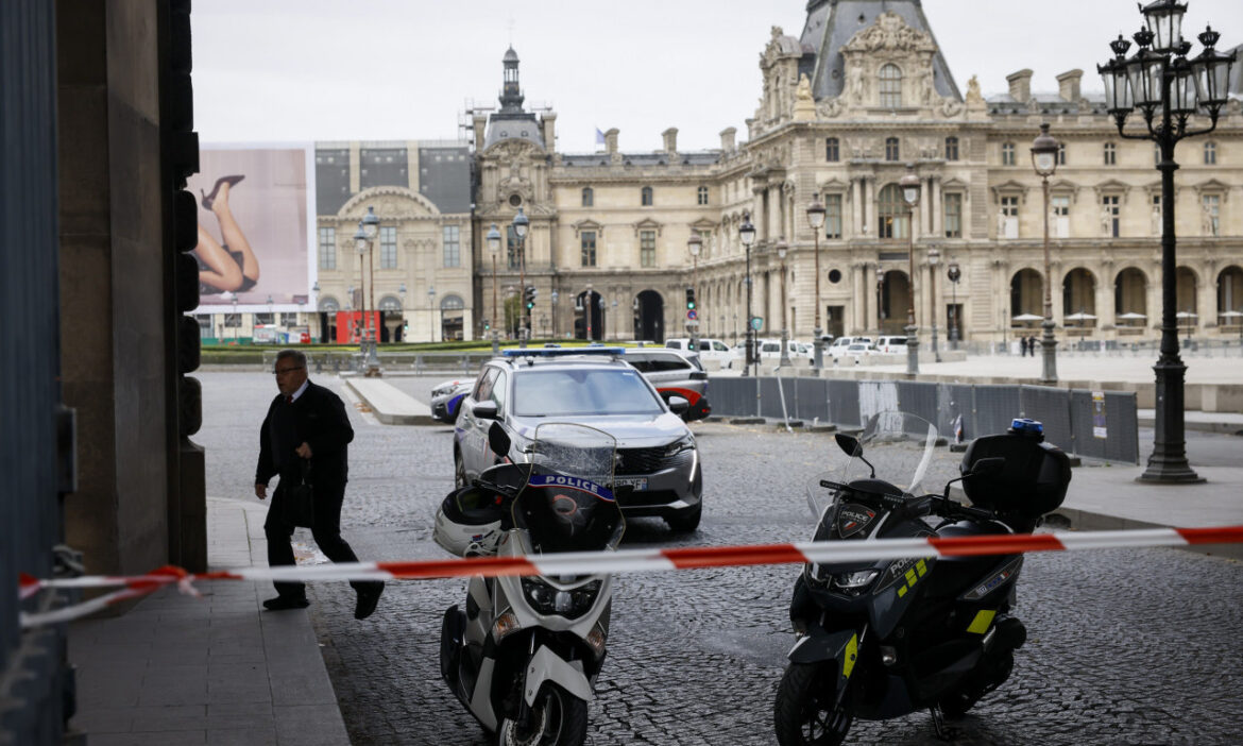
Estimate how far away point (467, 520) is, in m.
5.230
